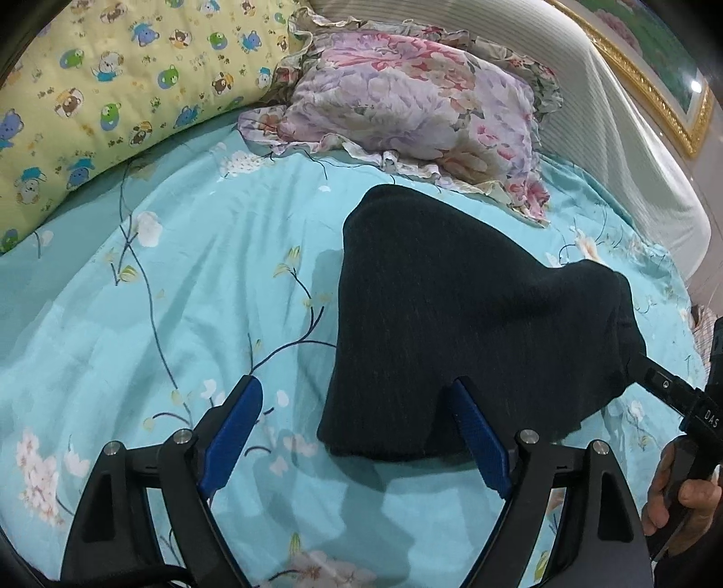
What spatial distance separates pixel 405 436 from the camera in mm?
103

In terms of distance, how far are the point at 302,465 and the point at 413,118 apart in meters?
0.366

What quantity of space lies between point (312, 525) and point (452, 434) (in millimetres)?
82

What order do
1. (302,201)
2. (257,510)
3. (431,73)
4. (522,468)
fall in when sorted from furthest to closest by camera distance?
(431,73) > (302,201) > (257,510) > (522,468)

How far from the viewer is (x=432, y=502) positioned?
0.123m

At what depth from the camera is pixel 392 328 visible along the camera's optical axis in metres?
0.122

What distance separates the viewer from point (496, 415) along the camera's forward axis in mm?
79

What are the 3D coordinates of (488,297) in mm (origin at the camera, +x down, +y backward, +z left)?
(-3, -146, -76)

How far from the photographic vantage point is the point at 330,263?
8.25 inches

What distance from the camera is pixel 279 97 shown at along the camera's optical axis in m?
0.306

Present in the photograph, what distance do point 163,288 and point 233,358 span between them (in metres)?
0.074

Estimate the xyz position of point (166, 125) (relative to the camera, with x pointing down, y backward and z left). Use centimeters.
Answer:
(-18.8, -19.6, 19.9)

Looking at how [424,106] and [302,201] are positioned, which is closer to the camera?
[302,201]

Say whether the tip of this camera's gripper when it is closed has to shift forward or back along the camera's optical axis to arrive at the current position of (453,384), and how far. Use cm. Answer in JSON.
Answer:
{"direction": "back", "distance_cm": 2.3}

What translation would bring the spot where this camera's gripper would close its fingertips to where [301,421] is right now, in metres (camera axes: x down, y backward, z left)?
(0.029, -0.010, 0.029)

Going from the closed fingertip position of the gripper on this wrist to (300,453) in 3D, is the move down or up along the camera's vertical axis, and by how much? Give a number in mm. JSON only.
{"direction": "down", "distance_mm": 43}

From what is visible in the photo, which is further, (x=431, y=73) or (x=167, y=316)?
(x=431, y=73)

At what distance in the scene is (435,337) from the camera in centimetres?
12.7

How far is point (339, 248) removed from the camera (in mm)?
219

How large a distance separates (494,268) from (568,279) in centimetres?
6.9

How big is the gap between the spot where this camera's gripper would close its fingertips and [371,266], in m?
0.055

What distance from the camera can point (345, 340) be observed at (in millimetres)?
125

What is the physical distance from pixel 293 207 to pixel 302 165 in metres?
0.075

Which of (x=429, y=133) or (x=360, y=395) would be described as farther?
(x=429, y=133)

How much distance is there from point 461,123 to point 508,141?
0.260 ft

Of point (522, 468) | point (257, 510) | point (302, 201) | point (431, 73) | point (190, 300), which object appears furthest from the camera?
point (431, 73)

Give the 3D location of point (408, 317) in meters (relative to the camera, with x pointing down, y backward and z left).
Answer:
(0.006, -0.127, -0.024)
